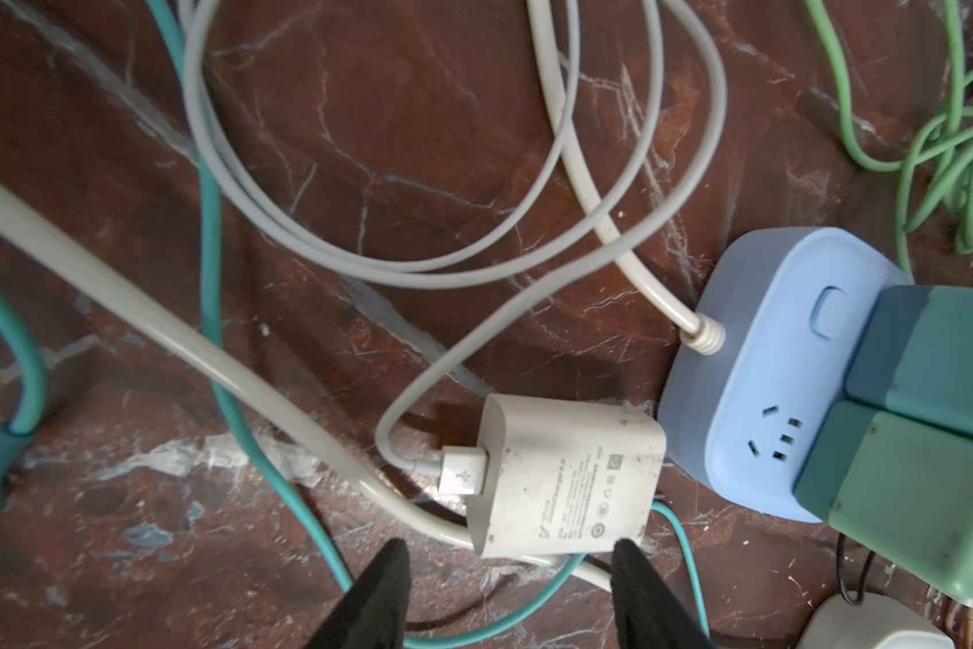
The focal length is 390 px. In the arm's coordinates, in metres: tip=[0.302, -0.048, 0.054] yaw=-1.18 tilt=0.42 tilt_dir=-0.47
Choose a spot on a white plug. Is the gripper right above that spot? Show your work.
White plug: at (565, 476)
Going straight down, the gripper lands at: (482, 510)
Gap right in the picture ≈ 0.026 m
Gap up in the picture ≈ 0.007 m
Picture right, in the arm's axes = (cos(yaw), sin(yaw)) = (cos(-1.18), sin(-1.18)) = (0.381, -0.925)
Picture up, in the arm's axes = (-sin(yaw), cos(yaw)) = (0.925, 0.381)
Move = gap right × picture right + gap up × picture up = 0.026 × (0.381, -0.925) + 0.007 × (0.925, 0.381) = (0.016, -0.021) m
Target = tip + move = (0.302, -0.048) + (0.016, -0.021) = (0.318, -0.069) m
Length of the move = √(0.016² + (-0.021)²) = 0.026 m
Lined up (within 0.02 m)? 0.026 ≥ 0.02, so no
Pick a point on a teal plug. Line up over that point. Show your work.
Teal plug: at (964, 362)
Going straight down, the gripper lands at: (482, 510)
Gap right in the picture ≈ 0.138 m
Gap up in the picture ≈ 0.041 m
Picture right, in the arm's axes = (cos(yaw), sin(yaw)) = (cos(-1.18), sin(-1.18)) = (0.381, -0.925)
Picture up, in the arm's axes = (-sin(yaw), cos(yaw)) = (0.925, 0.381)
Move = gap right × picture right + gap up × picture up = 0.138 × (0.381, -0.925) + 0.041 × (0.925, 0.381) = (0.091, -0.112) m
Target = tip + move = (0.302, -0.048) + (0.091, -0.112) = (0.393, -0.160) m
Length of the move = √(0.091² + (-0.112)²) = 0.144 m
Already lined up (within 0.02 m)? 0.144 ≥ 0.02, so no
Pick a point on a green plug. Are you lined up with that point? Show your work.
Green plug: at (916, 494)
Going straight down, the gripper lands at: (482, 510)
Gap right in the picture ≈ 0.124 m
Gap up in the picture ≈ 0.003 m
Picture right, in the arm's axes = (cos(yaw), sin(yaw)) = (cos(-1.18), sin(-1.18)) = (0.381, -0.925)
Picture up, in the arm's axes = (-sin(yaw), cos(yaw)) = (0.925, 0.381)
Move = gap right × picture right + gap up × picture up = 0.124 × (0.381, -0.925) + 0.003 × (0.925, 0.381) = (0.050, -0.114) m
Target = tip + move = (0.302, -0.048) + (0.050, -0.114) = (0.352, -0.162) m
Length of the move = √(0.050² + (-0.114)²) = 0.124 m
Lined up (within 0.02 m)? 0.124 ≥ 0.02, so no
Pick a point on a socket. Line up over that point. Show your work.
Socket: at (761, 381)
Going straight down, the gripper lands at: (482, 510)
Gap right in the picture ≈ 0.096 m
Gap up in the picture ≈ 0.031 m
Picture right, in the arm's axes = (cos(yaw), sin(yaw)) = (cos(-1.18), sin(-1.18)) = (0.381, -0.925)
Picture up, in the arm's axes = (-sin(yaw), cos(yaw)) = (0.925, 0.381)
Move = gap right × picture right + gap up × picture up = 0.096 × (0.381, -0.925) + 0.031 × (0.925, 0.381) = (0.065, -0.077) m
Target = tip + move = (0.302, -0.048) + (0.065, -0.077) = (0.367, -0.125) m
Length of the move = √(0.065² + (-0.077)²) = 0.101 m
Already lined up (within 0.02 m)? 0.101 ≥ 0.02, so no
